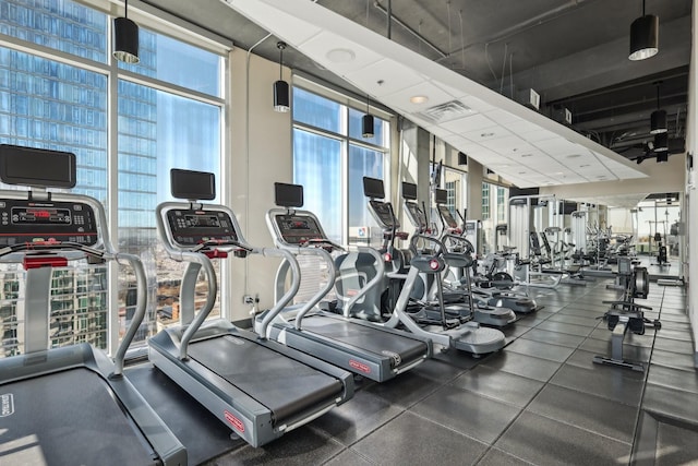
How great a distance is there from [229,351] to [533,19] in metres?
5.25

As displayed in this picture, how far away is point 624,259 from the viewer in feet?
15.9

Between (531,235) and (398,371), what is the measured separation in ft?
22.9

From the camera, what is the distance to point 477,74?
6410 mm

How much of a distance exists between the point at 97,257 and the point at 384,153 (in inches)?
245

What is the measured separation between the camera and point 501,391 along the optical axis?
9.59 ft

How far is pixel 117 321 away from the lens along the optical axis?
4.17 meters

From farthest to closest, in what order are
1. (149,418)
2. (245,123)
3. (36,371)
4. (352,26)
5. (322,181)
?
(322,181)
(245,123)
(352,26)
(36,371)
(149,418)

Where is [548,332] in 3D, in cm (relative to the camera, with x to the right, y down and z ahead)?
(244, 121, 455)

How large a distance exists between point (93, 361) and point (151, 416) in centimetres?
103

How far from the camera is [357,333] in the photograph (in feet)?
12.1

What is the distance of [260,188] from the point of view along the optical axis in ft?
17.7

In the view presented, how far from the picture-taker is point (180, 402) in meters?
2.70

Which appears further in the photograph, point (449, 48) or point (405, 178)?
point (405, 178)

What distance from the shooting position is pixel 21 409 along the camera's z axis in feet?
6.88

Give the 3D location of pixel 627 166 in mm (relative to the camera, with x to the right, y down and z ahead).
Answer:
(6527, -1558, 8711)

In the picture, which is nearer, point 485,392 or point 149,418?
point 149,418

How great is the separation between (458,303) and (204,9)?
5019 mm

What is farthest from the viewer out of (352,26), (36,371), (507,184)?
(507,184)

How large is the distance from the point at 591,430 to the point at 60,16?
5.88m

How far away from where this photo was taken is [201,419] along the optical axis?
97.5 inches

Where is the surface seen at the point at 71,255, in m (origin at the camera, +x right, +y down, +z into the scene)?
(-1.78, 0.15, 2.39)

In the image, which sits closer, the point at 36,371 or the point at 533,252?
the point at 36,371
